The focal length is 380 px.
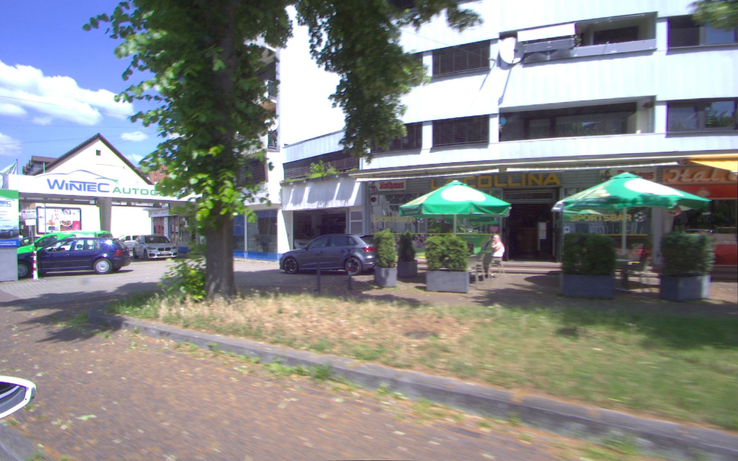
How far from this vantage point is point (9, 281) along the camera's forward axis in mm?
12744

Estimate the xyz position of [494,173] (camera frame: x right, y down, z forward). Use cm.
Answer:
(427, -211, 1282)

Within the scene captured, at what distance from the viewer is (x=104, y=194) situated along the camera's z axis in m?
20.6

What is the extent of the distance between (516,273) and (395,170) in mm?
5542

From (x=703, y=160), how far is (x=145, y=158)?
14.8 m

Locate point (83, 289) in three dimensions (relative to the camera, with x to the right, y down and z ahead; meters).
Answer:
(-8.17, 1.42, 10.78)

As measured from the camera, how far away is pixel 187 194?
20.4 feet

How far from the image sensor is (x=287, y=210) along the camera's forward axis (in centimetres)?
2051

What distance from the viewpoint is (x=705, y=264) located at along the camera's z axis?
25.8ft

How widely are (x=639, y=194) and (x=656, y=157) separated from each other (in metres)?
4.23

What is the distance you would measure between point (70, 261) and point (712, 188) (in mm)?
22690

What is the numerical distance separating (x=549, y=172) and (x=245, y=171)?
33.3ft

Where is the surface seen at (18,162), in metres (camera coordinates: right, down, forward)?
(-28.16, -5.77, 30.25)

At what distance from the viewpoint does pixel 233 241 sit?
6.54 m

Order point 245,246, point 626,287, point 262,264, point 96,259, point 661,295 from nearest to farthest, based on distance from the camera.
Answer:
point 661,295 < point 626,287 < point 96,259 < point 262,264 < point 245,246

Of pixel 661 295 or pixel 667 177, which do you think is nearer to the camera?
pixel 661 295

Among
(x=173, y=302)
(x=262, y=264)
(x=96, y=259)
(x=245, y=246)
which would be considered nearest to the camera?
(x=173, y=302)

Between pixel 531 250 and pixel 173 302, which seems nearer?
pixel 173 302

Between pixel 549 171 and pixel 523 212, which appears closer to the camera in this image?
pixel 549 171

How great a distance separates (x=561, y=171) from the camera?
12.3 metres

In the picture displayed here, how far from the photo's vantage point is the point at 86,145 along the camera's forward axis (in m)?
43.6

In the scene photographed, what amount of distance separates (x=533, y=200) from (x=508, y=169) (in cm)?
240

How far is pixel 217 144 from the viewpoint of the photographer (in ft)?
20.0
